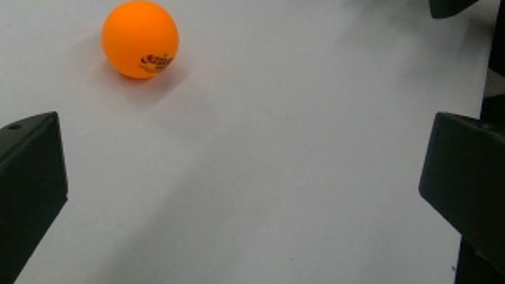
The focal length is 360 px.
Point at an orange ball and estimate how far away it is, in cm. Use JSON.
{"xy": [138, 30], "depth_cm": 17.6}
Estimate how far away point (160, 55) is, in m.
0.18
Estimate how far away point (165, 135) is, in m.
0.18
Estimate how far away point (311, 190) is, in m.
0.18
